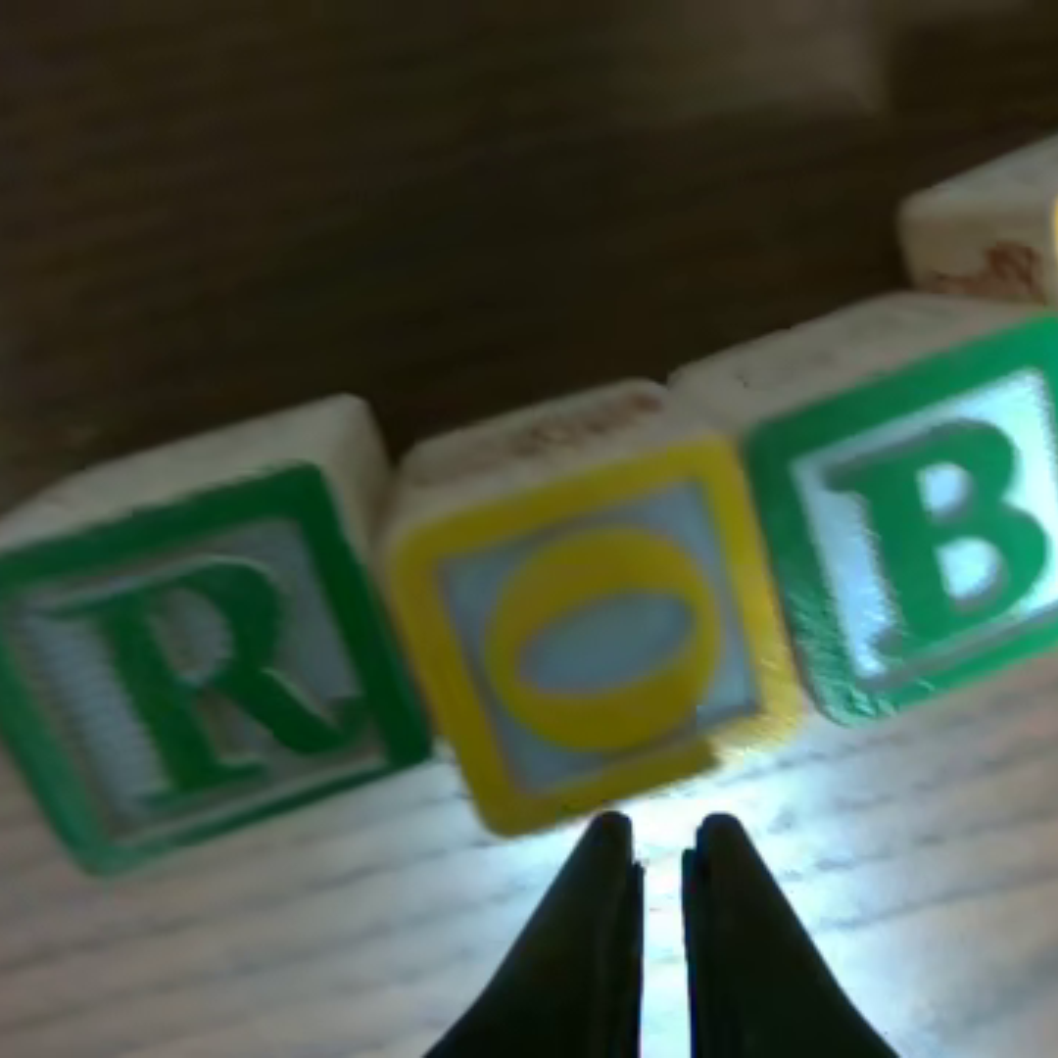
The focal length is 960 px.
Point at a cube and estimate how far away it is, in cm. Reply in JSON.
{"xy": [580, 589], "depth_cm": 7.6}
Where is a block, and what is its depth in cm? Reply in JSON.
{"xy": [163, 615], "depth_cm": 7.1}
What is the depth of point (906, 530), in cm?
8.0
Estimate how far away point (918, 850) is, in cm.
12.9
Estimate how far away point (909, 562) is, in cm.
8.1
